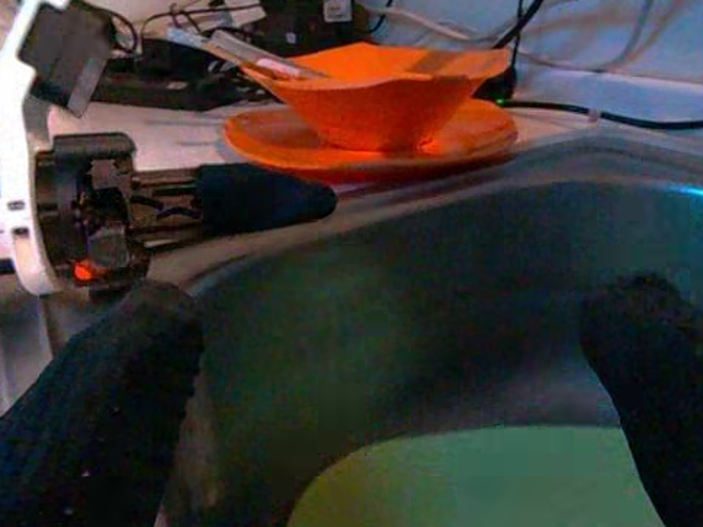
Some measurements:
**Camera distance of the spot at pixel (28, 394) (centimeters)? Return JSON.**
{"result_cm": 7.1}

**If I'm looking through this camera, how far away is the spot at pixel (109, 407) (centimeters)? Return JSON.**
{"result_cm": 6.9}

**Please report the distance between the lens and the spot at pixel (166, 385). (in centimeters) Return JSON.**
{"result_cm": 8.4}

